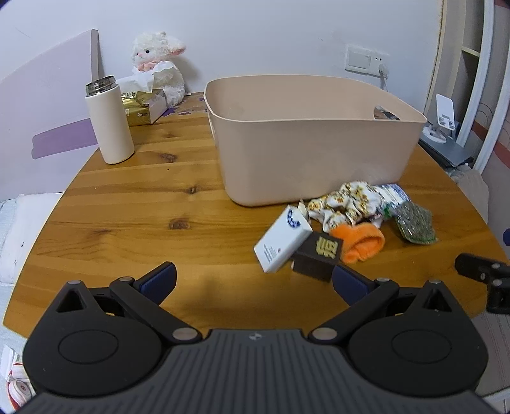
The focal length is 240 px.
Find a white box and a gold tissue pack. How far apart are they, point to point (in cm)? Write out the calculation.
White box: at (291, 229), depth ≈ 20.2 cm
Gold tissue pack: at (144, 108), depth ≈ 46.3 cm
Gap across the image ≈ 37.1 cm
Depth gap = 46.3 − 20.2 = 26.1 cm
Straight-line distance = √(gap across the image² + depth gap²) = √(37.1² + 26.1²) = 45.4 cm
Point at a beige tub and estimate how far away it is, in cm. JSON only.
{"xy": [293, 137], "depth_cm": 21.4}
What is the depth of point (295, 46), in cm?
58.5
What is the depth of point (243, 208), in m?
0.29
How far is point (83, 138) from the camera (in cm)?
59.3
